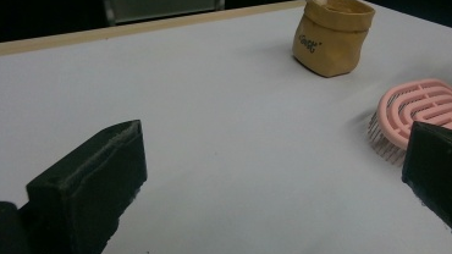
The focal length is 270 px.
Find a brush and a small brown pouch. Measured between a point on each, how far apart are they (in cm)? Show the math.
Brush: pixel (424, 100), depth ≈ 23.1 cm
Small brown pouch: pixel (335, 22), depth ≈ 28.0 cm
Offset in the image plane ≈ 10.6 cm
Depth offset = 28.0 - 23.1 = 4.9 cm
Total distance = √(offset in the image plane² + depth offset²) = √(10.6² + 4.9²) = 11.7 cm
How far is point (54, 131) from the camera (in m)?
0.21
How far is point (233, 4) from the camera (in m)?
2.08
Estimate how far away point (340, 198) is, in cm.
18.6
